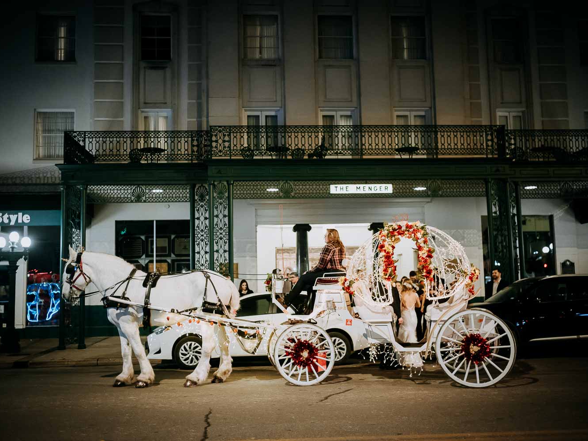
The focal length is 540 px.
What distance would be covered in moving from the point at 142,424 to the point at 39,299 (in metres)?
12.7

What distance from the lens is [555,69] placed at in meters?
19.4

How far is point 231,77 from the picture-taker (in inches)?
711

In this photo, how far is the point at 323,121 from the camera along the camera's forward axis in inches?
737

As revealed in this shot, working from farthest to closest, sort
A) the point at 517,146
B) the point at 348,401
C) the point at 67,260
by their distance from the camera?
the point at 517,146
the point at 67,260
the point at 348,401

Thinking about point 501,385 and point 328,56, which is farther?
point 328,56

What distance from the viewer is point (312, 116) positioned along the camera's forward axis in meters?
18.3

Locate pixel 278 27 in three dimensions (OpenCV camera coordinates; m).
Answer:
(-0.53, -6.70, 18.81)

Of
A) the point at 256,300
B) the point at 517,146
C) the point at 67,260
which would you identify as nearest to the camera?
the point at 67,260

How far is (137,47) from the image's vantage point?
1855cm

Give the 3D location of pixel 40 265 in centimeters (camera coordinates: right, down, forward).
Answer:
(-814, 145, 1750)

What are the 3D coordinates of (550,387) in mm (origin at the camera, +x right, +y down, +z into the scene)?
(3801, 2476, 8041)

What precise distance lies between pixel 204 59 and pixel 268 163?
5.23 m

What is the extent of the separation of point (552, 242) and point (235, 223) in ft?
36.1

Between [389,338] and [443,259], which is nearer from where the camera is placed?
[389,338]

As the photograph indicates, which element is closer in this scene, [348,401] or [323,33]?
[348,401]

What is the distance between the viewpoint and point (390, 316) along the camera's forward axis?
29.0 feet

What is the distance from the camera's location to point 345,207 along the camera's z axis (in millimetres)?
18634

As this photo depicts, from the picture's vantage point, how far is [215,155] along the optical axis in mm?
15657

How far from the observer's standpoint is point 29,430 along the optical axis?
6273 mm

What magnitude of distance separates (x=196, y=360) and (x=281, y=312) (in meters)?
1.97

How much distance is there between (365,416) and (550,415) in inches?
85.8

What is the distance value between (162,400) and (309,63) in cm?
1354
